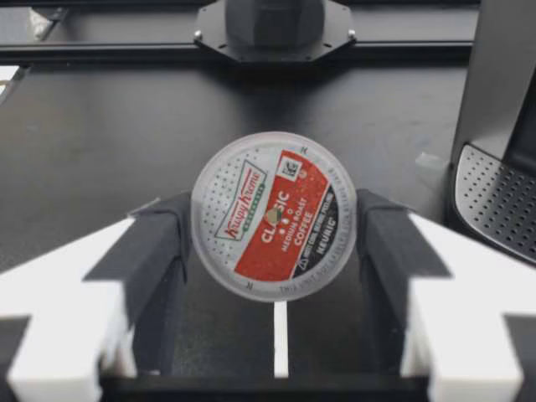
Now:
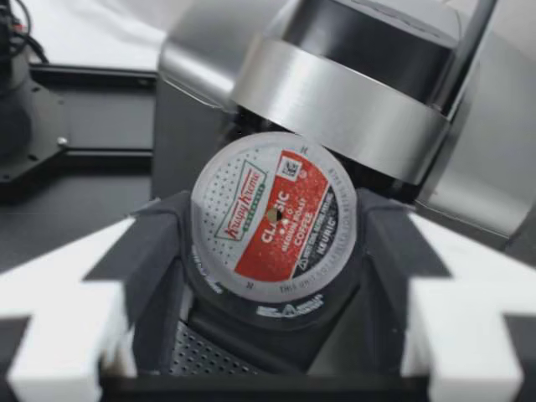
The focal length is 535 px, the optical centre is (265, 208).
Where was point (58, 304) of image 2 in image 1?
on the gripper
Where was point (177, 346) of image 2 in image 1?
[495, 174]
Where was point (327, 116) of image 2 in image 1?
out of view
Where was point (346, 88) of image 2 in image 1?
out of view
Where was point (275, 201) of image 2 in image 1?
moved
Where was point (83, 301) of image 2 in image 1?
on the gripper
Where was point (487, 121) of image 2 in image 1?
out of view
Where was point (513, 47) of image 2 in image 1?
out of view
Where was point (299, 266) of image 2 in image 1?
moved
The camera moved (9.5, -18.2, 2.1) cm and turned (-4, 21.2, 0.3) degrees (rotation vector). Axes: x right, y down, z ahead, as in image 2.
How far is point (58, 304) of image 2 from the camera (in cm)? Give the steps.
In image 1: it moves with the camera, so can't triangulate
Estimated depth ≈ 6.7 cm
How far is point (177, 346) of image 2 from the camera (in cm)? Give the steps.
In image 1: (495, 174)
Lens distortion: small
With the camera's turn undone = (495, 174) rotated by (4, -21.2, -0.3) degrees = (285, 140)
Shift in y = 140 − 346 = -206 px
Pixels from centre = 140 − 208 = -68 px
Depth = (focal length × move down − pixels from centre × move ahead) ÷ shift = (535 × (-18.2) − (-68) × 2.1) ÷ (-206) = (-9737 − (-142.8)) ÷ (-206) = -9594.2 ÷ (-206) = 46.6 cm
